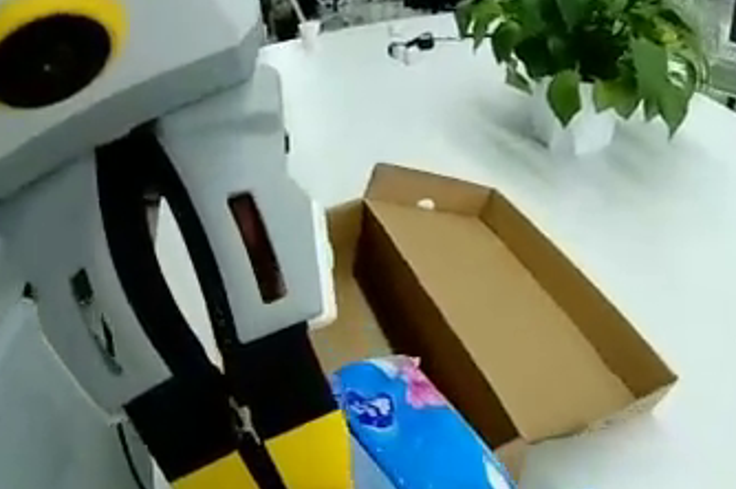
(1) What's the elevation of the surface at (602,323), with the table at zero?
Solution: roughly 1.3 in
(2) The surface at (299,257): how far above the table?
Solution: roughly 10.7 in
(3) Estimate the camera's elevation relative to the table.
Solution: roughly 13.3 in
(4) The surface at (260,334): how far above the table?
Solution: roughly 10.3 in
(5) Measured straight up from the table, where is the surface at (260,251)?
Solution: roughly 10.8 in
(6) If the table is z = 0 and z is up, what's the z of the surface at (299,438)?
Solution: roughly 9.5 in
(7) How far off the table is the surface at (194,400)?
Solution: roughly 10.0 in
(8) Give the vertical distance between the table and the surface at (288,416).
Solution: roughly 9.7 in
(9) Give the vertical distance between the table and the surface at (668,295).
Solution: roughly 0.0 in
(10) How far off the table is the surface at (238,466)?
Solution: roughly 9.4 in
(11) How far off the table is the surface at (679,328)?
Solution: roughly 0.0 in
